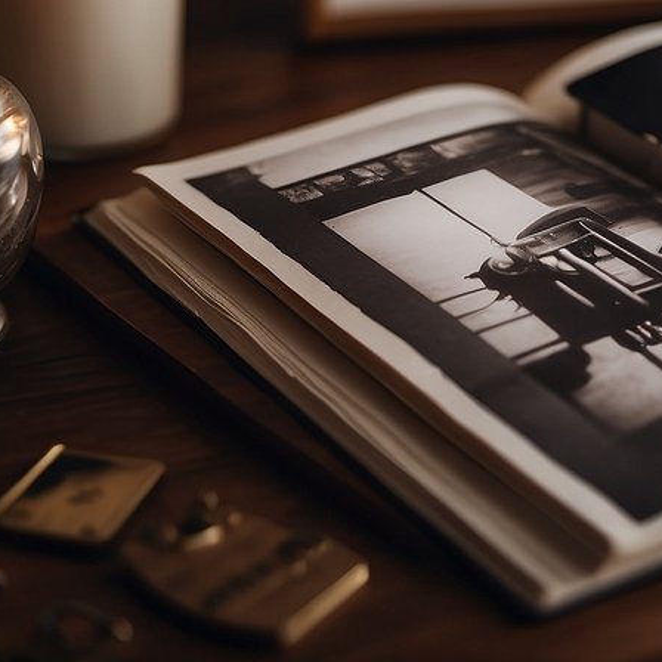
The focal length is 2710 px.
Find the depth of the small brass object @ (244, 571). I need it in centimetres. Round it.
75 cm
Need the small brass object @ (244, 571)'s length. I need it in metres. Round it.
0.07 m
